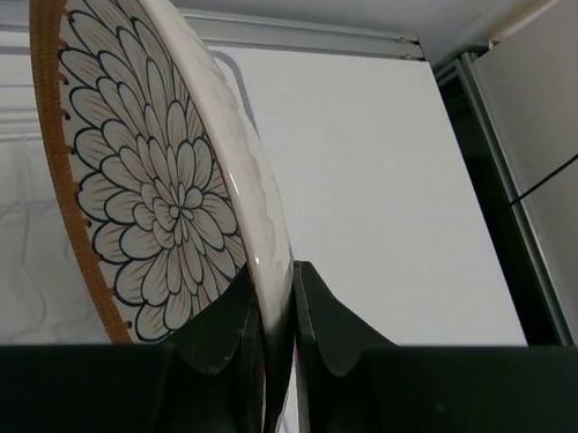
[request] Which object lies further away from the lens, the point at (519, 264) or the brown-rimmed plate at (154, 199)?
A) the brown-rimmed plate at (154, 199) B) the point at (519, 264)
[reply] B) the point at (519, 264)
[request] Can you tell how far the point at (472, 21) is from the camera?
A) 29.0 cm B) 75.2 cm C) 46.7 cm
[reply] B) 75.2 cm
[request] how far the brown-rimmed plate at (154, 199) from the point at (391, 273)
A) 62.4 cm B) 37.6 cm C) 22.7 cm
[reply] B) 37.6 cm
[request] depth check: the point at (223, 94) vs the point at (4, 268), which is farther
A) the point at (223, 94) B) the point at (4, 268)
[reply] B) the point at (4, 268)
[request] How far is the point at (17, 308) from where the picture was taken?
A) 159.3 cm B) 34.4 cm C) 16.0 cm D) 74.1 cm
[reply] B) 34.4 cm
